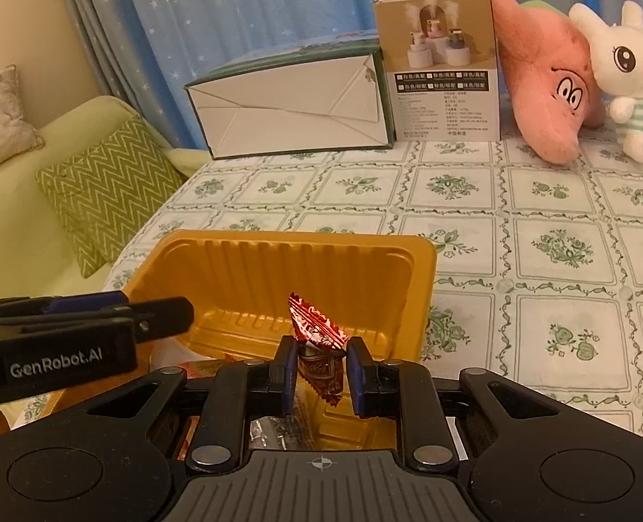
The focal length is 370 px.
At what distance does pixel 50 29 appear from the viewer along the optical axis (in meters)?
0.98

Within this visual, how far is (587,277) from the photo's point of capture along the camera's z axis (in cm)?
23.6

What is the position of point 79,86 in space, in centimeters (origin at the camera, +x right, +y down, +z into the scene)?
(-96.8, -69.2, 116.7)

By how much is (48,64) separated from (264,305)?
1479 millimetres

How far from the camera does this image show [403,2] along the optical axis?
334 millimetres

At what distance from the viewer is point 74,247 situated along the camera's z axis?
1011 millimetres

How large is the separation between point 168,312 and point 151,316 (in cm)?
1.3

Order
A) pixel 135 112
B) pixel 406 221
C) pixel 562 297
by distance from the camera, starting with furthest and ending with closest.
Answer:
pixel 135 112 → pixel 406 221 → pixel 562 297

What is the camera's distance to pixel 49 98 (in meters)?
1.07

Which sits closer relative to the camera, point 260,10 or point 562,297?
point 562,297

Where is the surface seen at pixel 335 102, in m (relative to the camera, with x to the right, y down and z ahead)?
(0.016, -0.189, 0.426)

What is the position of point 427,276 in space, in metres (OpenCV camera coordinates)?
(0.057, 0.009, 0.201)

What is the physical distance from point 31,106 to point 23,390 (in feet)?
4.89

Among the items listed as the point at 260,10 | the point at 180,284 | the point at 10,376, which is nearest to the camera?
the point at 10,376

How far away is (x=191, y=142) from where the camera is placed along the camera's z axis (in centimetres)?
125.3

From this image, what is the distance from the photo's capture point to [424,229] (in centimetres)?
32.0

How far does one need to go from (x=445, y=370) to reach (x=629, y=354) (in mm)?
131

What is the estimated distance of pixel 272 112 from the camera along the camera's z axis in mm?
460

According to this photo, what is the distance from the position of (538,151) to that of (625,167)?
11.3cm

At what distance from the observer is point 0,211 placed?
82.8cm

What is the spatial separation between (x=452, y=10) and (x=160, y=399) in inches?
16.70

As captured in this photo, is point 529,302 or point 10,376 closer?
point 10,376

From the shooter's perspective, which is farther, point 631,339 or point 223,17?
point 223,17
